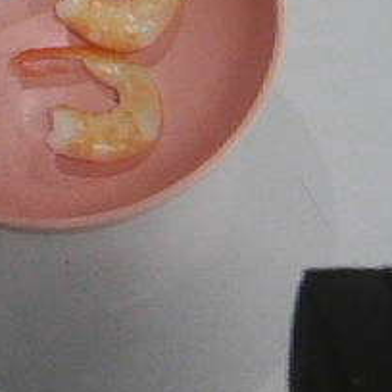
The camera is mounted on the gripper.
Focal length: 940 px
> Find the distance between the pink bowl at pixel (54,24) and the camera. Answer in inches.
12.6 inches
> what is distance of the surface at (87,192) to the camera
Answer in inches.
11.9 inches
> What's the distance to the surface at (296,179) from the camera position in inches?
12.7 inches
